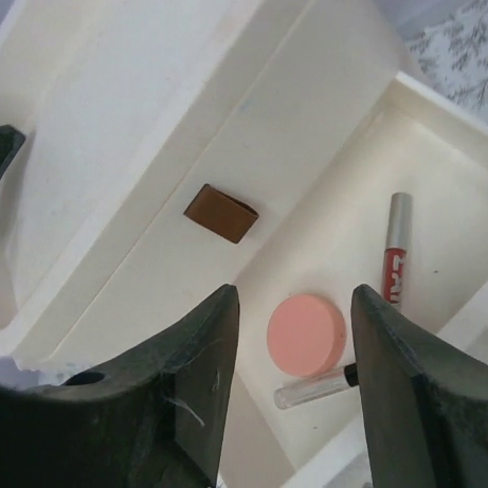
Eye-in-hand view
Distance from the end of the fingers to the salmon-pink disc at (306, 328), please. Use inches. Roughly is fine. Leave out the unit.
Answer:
6
